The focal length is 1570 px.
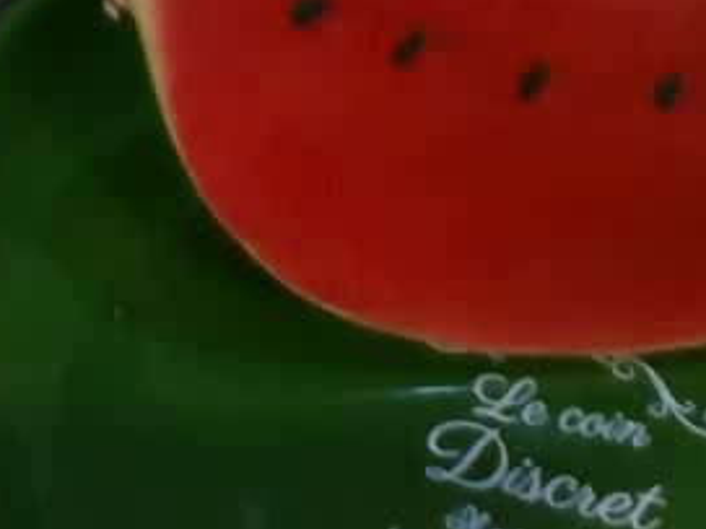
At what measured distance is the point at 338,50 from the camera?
0.207 m

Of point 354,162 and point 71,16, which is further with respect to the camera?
point 71,16

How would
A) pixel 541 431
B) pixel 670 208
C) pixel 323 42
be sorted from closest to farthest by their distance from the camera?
pixel 323 42 < pixel 670 208 < pixel 541 431

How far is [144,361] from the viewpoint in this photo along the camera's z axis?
25.3cm

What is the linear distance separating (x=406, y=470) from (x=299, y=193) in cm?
5.7

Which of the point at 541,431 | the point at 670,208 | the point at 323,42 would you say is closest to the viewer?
the point at 323,42

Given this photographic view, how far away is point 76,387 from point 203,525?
0.030m

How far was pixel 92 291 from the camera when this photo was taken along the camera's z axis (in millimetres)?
255

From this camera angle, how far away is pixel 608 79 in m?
0.218

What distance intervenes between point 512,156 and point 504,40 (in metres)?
0.019

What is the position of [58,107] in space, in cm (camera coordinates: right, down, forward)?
(-4.8, -2.6, 25.5)

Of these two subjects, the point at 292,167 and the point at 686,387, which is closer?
the point at 292,167

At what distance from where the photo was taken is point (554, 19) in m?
0.211

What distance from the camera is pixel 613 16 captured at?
0.212 meters

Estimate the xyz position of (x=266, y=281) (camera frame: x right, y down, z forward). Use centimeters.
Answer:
(-1.4, 0.3, 26.2)

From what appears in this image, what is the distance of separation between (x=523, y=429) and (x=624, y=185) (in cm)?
4.9

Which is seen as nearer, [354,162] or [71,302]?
[354,162]

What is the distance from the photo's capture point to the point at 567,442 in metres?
0.259

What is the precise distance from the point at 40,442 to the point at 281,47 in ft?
0.259

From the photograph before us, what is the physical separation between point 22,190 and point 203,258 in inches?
1.27

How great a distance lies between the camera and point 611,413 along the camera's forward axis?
0.262 meters

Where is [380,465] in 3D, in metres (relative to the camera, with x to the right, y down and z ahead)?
(0.004, 0.033, 0.253)

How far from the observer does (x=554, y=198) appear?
229 mm
